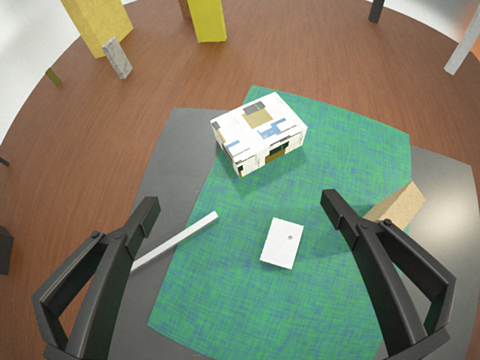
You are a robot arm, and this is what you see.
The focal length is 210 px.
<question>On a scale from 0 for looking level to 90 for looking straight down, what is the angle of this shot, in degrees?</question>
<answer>67</answer>
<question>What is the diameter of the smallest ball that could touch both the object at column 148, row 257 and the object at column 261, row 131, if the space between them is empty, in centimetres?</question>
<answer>6.8</answer>
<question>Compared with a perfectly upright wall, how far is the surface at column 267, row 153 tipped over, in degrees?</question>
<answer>0</answer>
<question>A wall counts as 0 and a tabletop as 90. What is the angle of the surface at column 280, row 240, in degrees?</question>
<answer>90</answer>
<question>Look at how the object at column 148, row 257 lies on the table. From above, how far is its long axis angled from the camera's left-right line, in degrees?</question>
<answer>33</answer>
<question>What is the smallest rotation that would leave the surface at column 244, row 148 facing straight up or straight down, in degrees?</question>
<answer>0</answer>
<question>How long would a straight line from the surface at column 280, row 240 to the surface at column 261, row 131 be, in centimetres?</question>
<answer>16.3</answer>
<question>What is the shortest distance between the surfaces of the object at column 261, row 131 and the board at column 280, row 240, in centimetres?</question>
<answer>8.6</answer>
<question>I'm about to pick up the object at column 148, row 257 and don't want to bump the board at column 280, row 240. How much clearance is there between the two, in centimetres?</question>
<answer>8.0</answer>
